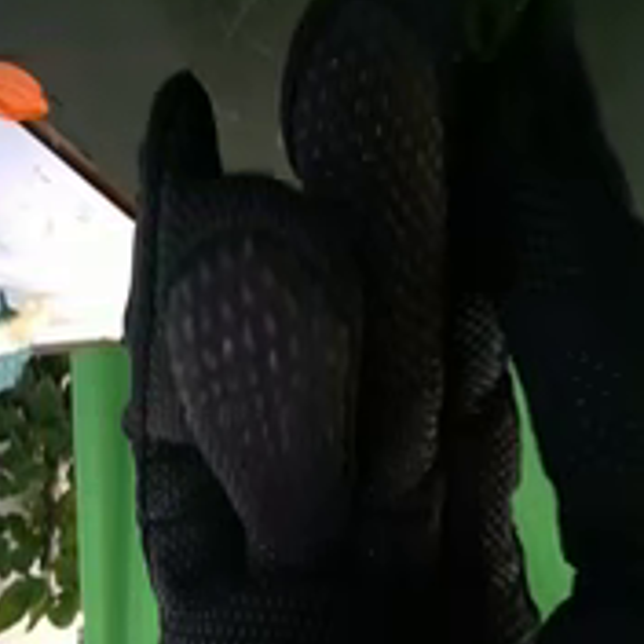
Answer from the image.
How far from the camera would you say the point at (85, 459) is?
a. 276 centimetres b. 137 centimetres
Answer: b
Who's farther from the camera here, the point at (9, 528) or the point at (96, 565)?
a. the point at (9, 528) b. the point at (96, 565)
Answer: a
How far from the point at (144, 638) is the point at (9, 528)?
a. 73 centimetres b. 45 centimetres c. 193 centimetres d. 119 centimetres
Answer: c
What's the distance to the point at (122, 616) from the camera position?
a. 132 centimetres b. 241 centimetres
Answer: a
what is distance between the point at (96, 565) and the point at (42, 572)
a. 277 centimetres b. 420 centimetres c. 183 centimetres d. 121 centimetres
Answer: c
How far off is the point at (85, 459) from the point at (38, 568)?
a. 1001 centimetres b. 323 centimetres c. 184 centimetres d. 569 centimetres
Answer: c
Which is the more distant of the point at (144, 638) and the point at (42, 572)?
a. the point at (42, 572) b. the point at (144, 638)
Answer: a
